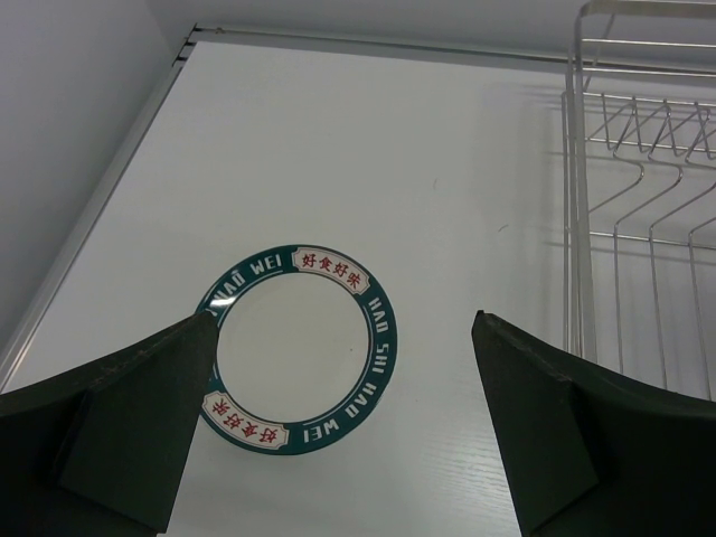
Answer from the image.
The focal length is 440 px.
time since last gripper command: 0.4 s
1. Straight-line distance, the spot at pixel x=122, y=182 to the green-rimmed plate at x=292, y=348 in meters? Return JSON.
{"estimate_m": 0.280}
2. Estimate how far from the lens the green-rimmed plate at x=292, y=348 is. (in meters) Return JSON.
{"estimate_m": 0.372}
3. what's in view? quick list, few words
plate, wire rack, white tabletop, two gripper fingers
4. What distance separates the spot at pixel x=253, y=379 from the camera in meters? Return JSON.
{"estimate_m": 0.361}
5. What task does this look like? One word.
Dishracking
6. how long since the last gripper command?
It's been 0.4 s since the last gripper command.
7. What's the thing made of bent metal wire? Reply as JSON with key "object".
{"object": "dish rack"}
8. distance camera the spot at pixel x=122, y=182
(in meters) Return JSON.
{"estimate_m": 0.476}
